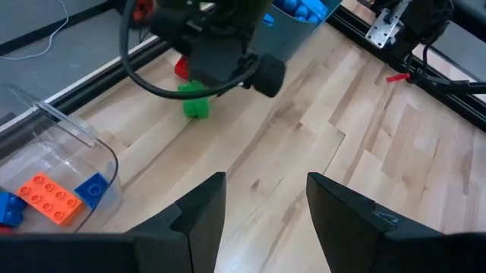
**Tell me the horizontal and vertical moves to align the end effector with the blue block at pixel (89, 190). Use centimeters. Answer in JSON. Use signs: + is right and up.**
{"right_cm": -20, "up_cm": -11}

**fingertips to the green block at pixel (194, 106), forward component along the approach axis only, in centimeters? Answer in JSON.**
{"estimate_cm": 29}

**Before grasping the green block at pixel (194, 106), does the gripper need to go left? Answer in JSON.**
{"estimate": true}

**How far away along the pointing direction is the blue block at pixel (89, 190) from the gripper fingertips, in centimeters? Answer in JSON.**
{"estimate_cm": 16}

